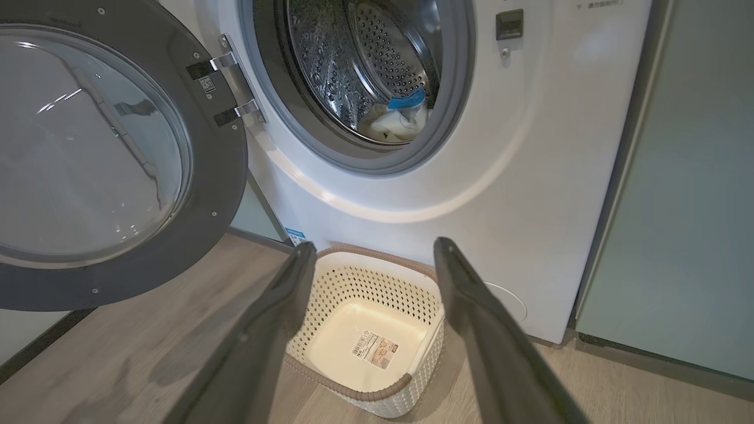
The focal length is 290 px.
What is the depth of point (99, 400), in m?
0.607
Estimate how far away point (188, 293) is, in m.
0.840
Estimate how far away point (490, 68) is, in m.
0.269
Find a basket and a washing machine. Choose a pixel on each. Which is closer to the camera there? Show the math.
Basket: pixel (365, 346), depth ≈ 55.1 cm
Washing machine: pixel (268, 81), depth ≈ 43.2 cm
Compare the depths: 43.2 < 55.1
Closer to the camera: washing machine
